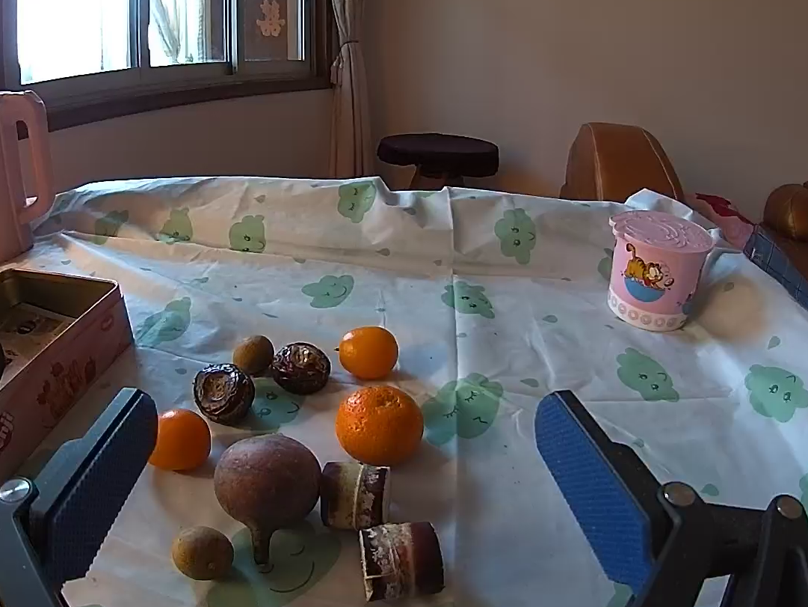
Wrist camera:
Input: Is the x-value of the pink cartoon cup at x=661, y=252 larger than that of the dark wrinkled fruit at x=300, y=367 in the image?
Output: yes
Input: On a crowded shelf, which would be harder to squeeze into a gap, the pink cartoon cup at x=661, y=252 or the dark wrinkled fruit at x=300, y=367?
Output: the pink cartoon cup
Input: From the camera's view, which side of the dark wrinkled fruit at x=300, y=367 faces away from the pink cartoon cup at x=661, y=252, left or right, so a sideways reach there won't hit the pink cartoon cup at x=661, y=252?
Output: left
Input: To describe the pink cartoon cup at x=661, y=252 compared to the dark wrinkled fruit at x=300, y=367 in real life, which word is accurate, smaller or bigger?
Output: bigger
